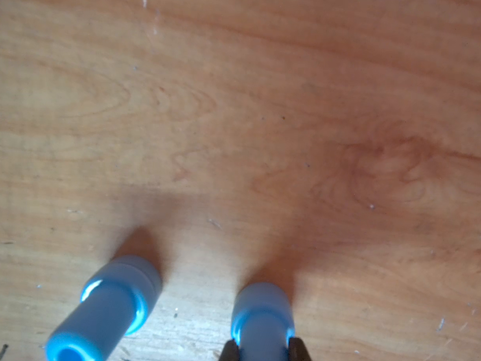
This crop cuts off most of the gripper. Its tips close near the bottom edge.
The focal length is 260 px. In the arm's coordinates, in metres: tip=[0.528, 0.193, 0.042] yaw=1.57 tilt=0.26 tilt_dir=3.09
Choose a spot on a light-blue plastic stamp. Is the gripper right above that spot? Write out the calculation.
Light-blue plastic stamp: at (262, 312)
Where the gripper would land: (266, 355)
Error right in the image ~ -0.002 m
Error up in the image ~ 0.011 m
Image right, in the arm's axes = (cos(yaw), sin(yaw)) = (cos(1.57), sin(1.57)) = (0.001, 1.000)
Image up, in the arm's axes = (-sin(yaw), cos(yaw)) = (-1.000, 0.001)
Move = error right * image right + error up * image up = -0.002 * (0.001, 1.000) + 0.011 * (-1.000, 0.001) = (-0.011, -0.002) m
New position = tip + move = (0.528, 0.193) + (-0.011, -0.002) = (0.517, 0.191) m
Distance to move = sqrt((-0.011)**2 + (-0.002)**2) = 0.011 m
Lined up (within 0.02 m)? 0.011 < 0.02, so yes
